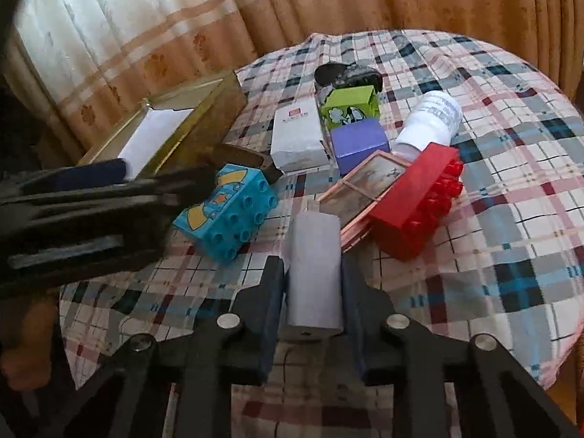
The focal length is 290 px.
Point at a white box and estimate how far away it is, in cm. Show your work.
Position in the image: (299, 147)
Endpoints: (271, 140), (322, 130)
Apparent size = √((322 − 271)² + (140 − 130)²) = 52 px
True size ≈ 4.1 cm
Depth = focal length × true size / apparent size = 290 × 4.1 / 52 = 22.9 cm
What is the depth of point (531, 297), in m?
0.094
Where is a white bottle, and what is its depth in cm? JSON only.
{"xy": [435, 119], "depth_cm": 17.3}
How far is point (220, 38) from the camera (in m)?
0.672
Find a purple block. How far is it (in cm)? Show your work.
Position in the image: (355, 141)
Endpoints: (334, 153), (385, 136)
Apparent size = √((385 − 334)² + (153 − 136)²) = 54 px
True size ≈ 3.8 cm
Depth = focal length × true size / apparent size = 290 × 3.8 / 54 = 20.4 cm
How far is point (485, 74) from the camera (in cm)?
23.4
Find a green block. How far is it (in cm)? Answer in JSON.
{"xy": [352, 104], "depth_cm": 22.3}
